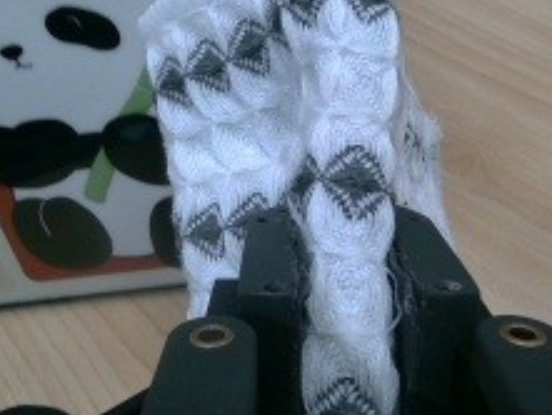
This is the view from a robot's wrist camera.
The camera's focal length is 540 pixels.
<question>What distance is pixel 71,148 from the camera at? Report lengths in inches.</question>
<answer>7.8 inches</answer>
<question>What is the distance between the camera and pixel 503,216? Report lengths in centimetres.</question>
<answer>24.3 centimetres</answer>
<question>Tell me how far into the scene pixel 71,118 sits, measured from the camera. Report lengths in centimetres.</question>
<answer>19.0 centimetres</answer>
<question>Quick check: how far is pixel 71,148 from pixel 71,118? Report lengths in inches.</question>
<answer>0.5 inches</answer>
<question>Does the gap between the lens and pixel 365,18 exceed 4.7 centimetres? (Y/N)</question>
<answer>Y</answer>
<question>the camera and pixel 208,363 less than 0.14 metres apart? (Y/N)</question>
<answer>Y</answer>
